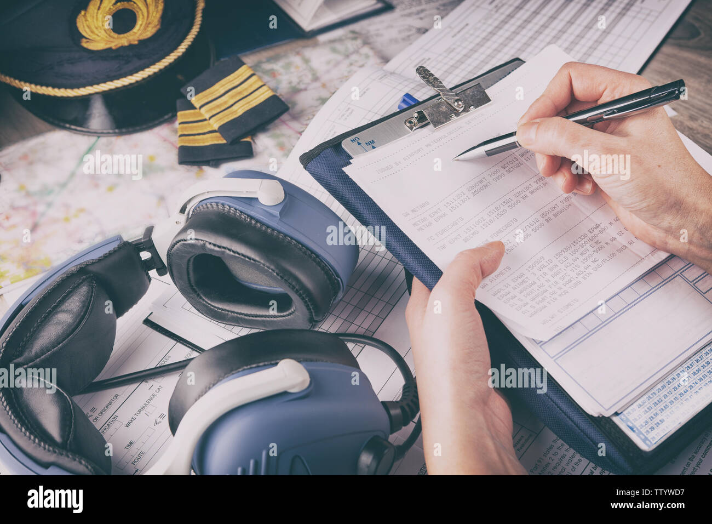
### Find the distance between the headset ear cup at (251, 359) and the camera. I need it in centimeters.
~29.9 cm

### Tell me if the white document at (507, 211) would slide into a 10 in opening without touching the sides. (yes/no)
yes

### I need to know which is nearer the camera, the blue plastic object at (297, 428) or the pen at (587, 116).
the blue plastic object

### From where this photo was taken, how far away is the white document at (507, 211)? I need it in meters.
~0.359 m

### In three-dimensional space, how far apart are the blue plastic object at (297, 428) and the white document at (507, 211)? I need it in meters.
~0.174 m

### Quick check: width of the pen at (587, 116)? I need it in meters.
~0.009 m

